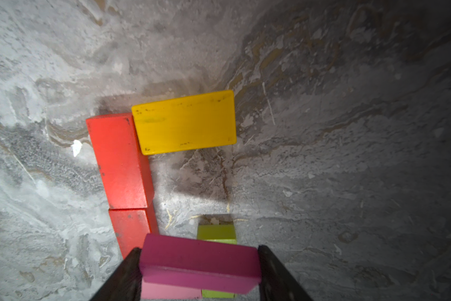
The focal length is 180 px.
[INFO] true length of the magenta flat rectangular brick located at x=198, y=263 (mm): 58
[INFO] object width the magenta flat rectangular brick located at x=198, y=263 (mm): 24
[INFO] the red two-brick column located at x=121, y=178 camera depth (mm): 118
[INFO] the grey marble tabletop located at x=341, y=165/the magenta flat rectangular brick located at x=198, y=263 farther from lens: grey marble tabletop
